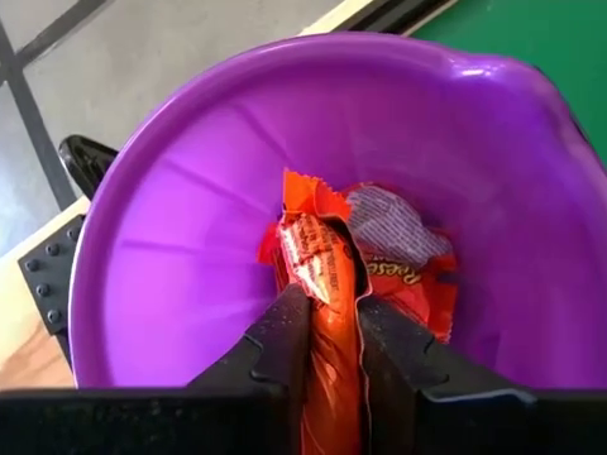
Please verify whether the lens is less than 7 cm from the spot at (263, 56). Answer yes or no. no
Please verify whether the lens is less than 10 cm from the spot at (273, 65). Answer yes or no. no
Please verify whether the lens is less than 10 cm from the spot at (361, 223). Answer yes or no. no
